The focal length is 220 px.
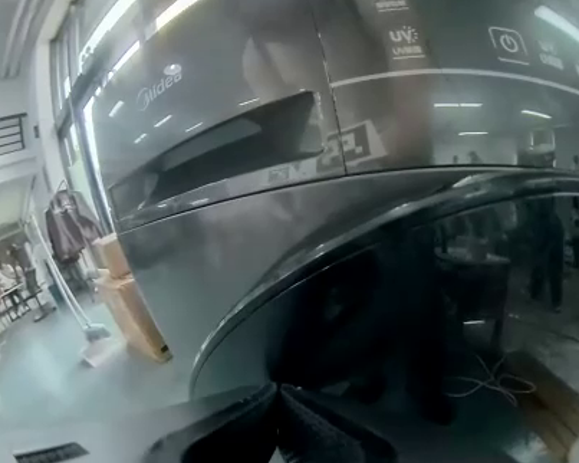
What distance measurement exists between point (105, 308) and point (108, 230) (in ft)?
3.977

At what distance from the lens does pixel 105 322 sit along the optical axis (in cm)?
143.4

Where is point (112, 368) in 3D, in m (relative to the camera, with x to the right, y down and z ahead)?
(-1.046, 0.758, 0.881)

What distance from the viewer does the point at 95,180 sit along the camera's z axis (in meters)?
2.315

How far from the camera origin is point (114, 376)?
0.828 m

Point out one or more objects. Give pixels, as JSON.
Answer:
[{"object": "washing machine", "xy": [295, 91]}, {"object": "door", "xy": [470, 289]}]

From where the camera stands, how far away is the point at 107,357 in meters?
0.976

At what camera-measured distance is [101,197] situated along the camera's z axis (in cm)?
234.9

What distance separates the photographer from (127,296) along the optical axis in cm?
83.9

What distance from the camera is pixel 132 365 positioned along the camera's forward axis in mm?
901

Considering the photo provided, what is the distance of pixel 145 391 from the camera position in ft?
2.385

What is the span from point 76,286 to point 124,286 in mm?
3232

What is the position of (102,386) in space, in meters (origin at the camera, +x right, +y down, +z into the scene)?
(-1.023, 0.787, 0.749)
